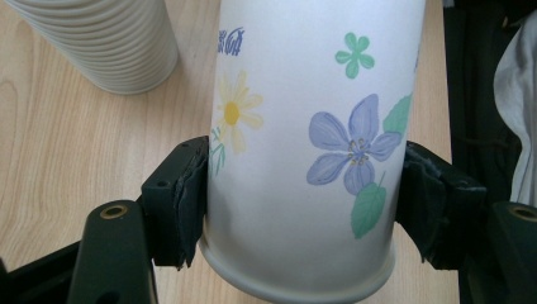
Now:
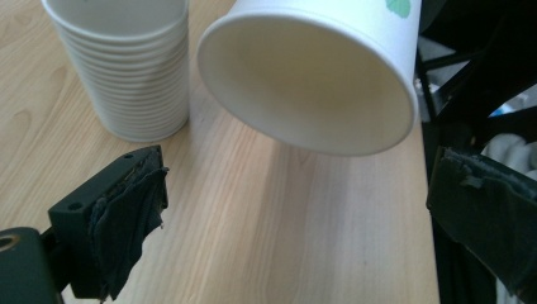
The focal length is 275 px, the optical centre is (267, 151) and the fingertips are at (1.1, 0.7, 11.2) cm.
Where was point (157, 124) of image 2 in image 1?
[148, 72]
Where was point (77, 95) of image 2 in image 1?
[53, 51]
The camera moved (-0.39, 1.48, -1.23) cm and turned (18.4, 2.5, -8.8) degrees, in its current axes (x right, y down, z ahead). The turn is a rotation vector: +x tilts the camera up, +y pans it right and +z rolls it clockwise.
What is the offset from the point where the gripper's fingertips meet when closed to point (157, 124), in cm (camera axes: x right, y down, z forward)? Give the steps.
In image 1: (148, 72)
Lens distortion: small
With the camera's turn undone = (148, 72) rotated by (-18.4, -2.5, 8.8) degrees = (146, 144)
Parallax in y = 144 − 124 = 20 px
Pixels from centre = 144 − 151 = -7 px
Depth = (focal length × move down − pixels from centre × move ahead) ÷ parallax = (275 × 1.48 − (-7) × (-1.23)) ÷ 20 = (407 − 8.61) ÷ 20 = 398.39 ÷ 20 = 19.9 cm
Right of the camera = (x − centre x) × depth ÷ focal length = (157 − 267) × 19.9 ÷ 275 = -8.0 cm
Down from the camera = (y − centre y) × depth ÷ focal length = (124 − 151) × 19.9 ÷ 275 = -2.0 cm
Offset = (right, down, depth) − fingertips = (-8.0, -2.0, 19.9) − (1.1, 0.7, 11.2) = (-9.1, -2.7, 8.7) cm
If I closed now, would that point be between the fingertips? no
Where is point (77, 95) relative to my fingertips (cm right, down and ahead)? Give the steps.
In image 1: (53, 51)
Lens distortion: small
With the camera's turn undone = (53, 51) rotated by (-18.4, -2.5, 8.8) degrees = (62, 111)
Parallax in y = 111 − 95 = 16 px
Pixels from centre = 111 − 151 = -40 px
Depth = (focal length × move down − pixels from centre × move ahead) ÷ parallax = (275 × 1.48 − (-40) × (-1.23)) ÷ 16 = (407 − 49.2) ÷ 16 = 357.8 ÷ 16 = 22.4 cm
Right of the camera = (x − centre x) × depth ÷ focal length = (77 − 267) × 22.4 ÷ 275 = -15.5 cm
Down from the camera = (y − centre y) × depth ÷ focal length = (95 − 151) × 22.4 ÷ 275 = -4.6 cm
Offset = (right, down, depth) − fingertips = (-15.5, -4.6, 22.4) − (1.1, 0.7, 11.2) = (-16.6, -5.3, 11.2) cm
If I closed now, would that point be between the fingertips? no
